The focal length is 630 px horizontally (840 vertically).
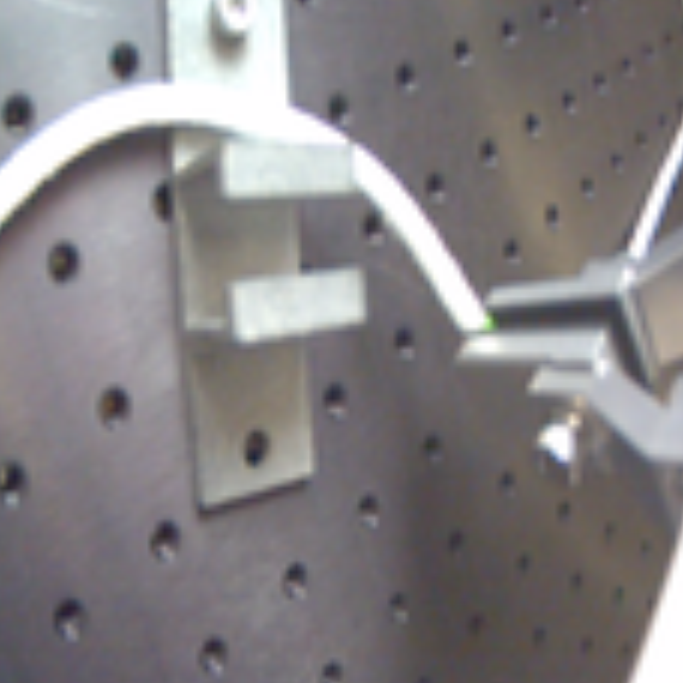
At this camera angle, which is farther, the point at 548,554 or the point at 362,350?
the point at 548,554

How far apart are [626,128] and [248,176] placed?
188 mm

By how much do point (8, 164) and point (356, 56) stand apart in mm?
89

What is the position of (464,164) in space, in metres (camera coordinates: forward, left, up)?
(0.180, -0.036, 0.039)

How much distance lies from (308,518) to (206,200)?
6.2cm

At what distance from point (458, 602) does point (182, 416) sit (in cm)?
9.7

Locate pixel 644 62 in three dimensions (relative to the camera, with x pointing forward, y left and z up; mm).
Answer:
(247, -133, 93)

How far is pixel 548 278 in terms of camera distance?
0.203 m

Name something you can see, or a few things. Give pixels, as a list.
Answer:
- cable [416,230]

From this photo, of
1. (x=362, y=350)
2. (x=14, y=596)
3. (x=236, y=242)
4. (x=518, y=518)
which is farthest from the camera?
(x=518, y=518)

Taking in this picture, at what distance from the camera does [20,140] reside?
0.111 m

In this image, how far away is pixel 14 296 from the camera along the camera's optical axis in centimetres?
11.1

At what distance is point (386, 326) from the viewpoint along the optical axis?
163mm

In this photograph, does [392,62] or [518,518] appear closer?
[392,62]

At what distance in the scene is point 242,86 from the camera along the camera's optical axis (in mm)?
136

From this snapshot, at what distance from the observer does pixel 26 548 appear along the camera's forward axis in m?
0.113

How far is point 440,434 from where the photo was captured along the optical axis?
0.574ft

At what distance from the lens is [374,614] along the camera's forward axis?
0.533 ft
